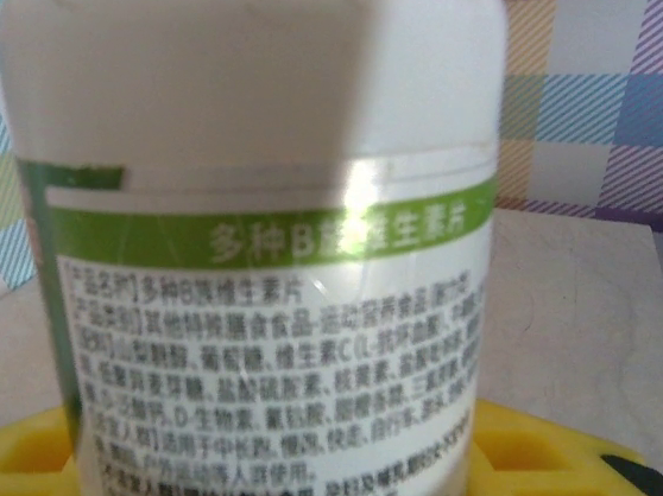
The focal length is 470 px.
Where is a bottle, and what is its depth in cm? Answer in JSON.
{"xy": [259, 184], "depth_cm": 4.3}
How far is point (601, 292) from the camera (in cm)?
46.7
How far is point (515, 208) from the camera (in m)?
0.684
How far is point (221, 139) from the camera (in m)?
0.043
